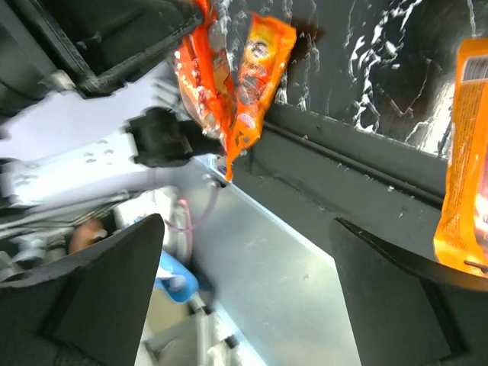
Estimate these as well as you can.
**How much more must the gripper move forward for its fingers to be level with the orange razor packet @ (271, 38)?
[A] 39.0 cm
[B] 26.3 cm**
B

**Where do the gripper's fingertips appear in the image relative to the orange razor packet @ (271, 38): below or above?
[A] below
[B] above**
A

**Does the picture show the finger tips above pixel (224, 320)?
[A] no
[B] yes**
B

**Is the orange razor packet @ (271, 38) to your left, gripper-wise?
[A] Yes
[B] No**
B

